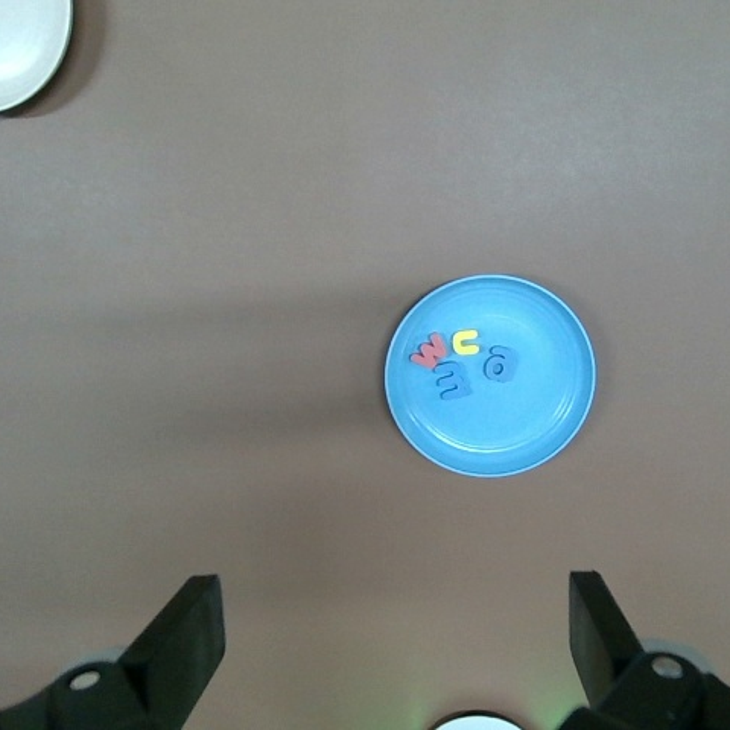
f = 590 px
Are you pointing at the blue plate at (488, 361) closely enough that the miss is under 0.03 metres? no
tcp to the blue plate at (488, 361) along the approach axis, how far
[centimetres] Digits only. 40.7
